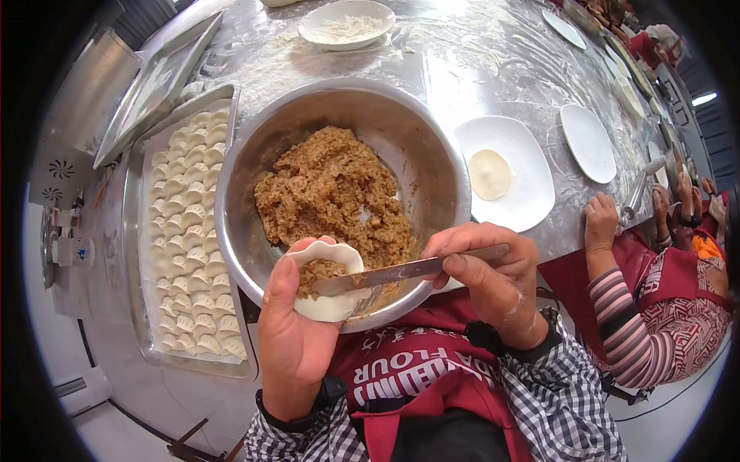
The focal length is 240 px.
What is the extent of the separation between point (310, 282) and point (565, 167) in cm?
44.9

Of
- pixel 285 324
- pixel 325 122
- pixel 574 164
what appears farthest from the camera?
pixel 574 164

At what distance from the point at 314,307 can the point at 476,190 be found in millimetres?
252

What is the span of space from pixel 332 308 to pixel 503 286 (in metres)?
0.136

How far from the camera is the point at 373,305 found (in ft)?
0.779

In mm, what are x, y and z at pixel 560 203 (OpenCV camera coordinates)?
(302, -63, 320)

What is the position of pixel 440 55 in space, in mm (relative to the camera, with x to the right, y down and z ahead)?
(101, -333, 322)

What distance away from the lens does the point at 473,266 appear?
0.498 ft

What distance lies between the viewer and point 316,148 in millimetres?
252

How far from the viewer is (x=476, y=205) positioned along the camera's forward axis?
1.003 ft

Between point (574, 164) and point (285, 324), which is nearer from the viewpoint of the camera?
point (285, 324)

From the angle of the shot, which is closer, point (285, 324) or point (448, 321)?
point (285, 324)

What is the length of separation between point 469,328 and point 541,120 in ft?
1.268

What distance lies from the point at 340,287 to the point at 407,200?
0.163 m

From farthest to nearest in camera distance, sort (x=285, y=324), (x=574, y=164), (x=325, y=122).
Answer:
(x=574, y=164), (x=325, y=122), (x=285, y=324)

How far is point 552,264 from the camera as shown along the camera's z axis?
1.865ft

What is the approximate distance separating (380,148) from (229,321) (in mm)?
328

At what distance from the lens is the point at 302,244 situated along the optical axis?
6.57 inches

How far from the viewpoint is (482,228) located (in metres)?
0.151

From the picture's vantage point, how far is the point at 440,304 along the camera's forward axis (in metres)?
0.352

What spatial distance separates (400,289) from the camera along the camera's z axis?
0.246 metres

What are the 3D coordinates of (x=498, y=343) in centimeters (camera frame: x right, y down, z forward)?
(13.5, 12.2, 23.6)
